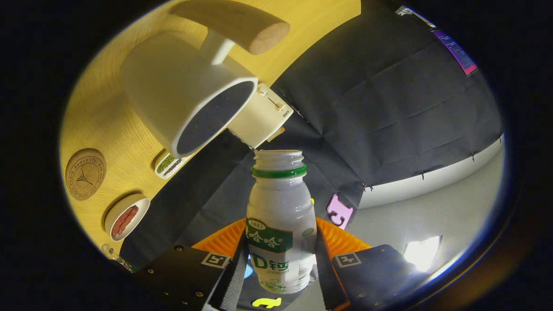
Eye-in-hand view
distant one of the white ceramic cup seen at (182,91), the point at (246,149): The point at (246,149)
the uncapped white plastic bottle seen at (280,217) camera range: 3.4 inches
the point at (187,96) depth value: 2.9 inches
lens-to-point at (369,125) distance: 38.0 inches
lens-to-point at (262,88) distance: 22.1 inches
